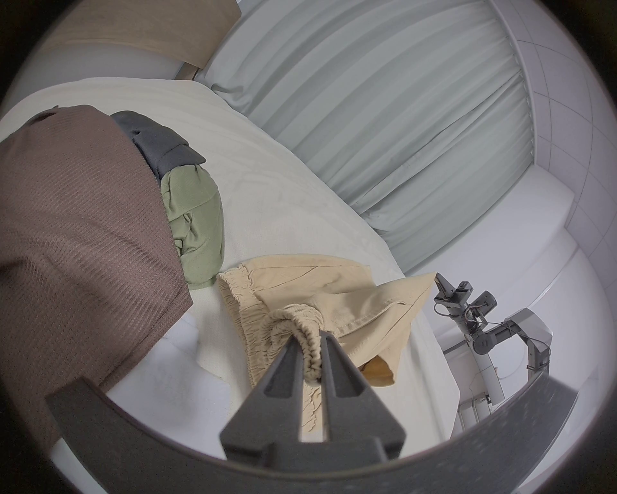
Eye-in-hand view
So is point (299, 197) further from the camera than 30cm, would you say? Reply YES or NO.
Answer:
YES
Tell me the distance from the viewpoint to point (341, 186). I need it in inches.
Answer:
48.3in, roughly.
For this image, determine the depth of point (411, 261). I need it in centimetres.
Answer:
It's roughly 189.9cm from the lens.
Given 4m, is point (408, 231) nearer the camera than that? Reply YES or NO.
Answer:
YES
